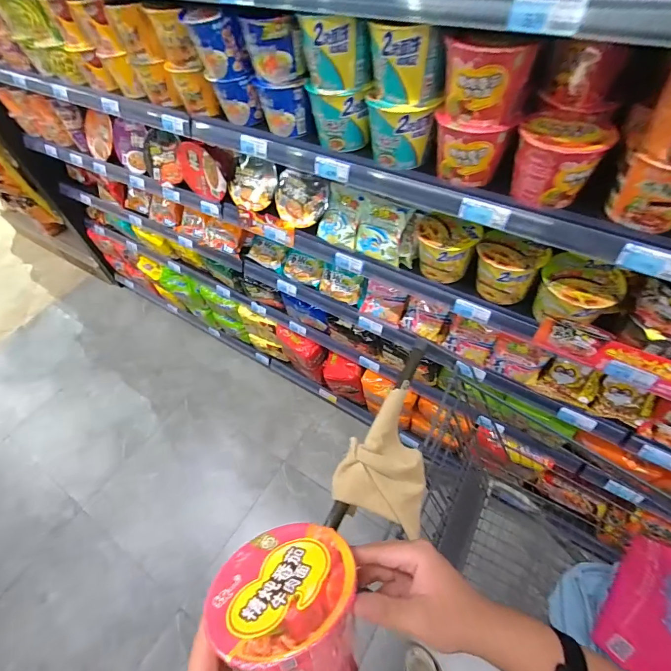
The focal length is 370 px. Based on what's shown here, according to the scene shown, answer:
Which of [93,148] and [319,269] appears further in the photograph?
[93,148]

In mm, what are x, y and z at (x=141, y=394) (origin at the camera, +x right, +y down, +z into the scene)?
(-976, 297, 1879)

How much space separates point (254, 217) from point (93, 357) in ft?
5.082

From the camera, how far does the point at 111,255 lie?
2.019 meters

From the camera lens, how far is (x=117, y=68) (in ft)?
3.128

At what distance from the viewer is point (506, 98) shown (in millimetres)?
551

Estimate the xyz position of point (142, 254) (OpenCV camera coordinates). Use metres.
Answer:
(-0.924, -0.387, 1.789)

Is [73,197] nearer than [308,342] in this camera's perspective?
No

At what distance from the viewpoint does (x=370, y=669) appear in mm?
1114

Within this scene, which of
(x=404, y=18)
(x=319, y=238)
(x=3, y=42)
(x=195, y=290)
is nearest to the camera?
(x=404, y=18)

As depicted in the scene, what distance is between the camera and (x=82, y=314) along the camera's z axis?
7.267ft

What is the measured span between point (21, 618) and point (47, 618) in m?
0.092

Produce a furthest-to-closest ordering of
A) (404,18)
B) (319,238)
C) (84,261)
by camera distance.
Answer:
(84,261) → (319,238) → (404,18)

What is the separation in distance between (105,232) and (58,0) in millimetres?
1173

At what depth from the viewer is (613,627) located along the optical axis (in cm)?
77.2

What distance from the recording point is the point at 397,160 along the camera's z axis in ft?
2.286

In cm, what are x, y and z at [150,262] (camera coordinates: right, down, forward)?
(-88.7, -35.1, 178.6)

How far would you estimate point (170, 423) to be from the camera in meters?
1.758

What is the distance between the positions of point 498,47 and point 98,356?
223.8cm

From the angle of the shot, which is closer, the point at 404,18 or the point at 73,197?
the point at 404,18

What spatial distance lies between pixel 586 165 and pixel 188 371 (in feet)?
5.925

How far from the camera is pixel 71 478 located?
163.3 centimetres

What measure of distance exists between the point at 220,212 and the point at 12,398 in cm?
166.9
